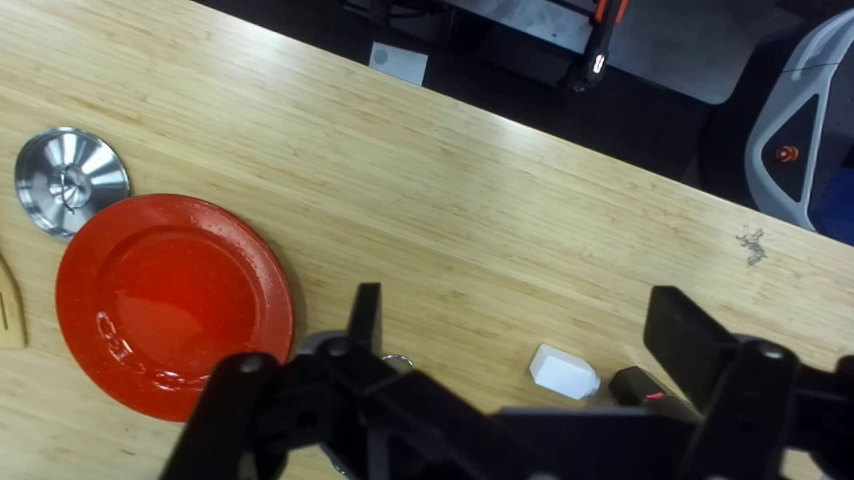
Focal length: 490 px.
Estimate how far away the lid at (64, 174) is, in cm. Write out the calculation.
True size ~ 9.5 cm
Endpoints: (36, 135), (93, 214)
Apparent size = sqrt((93 - 36)**2 + (214 - 135)**2) = 97 px
Depth = focal length * true size / apparent size = 490 * 9.5 / 97 = 48.0 cm
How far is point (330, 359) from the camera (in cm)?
11.1
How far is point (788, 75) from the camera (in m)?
1.045
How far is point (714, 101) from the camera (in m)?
0.586
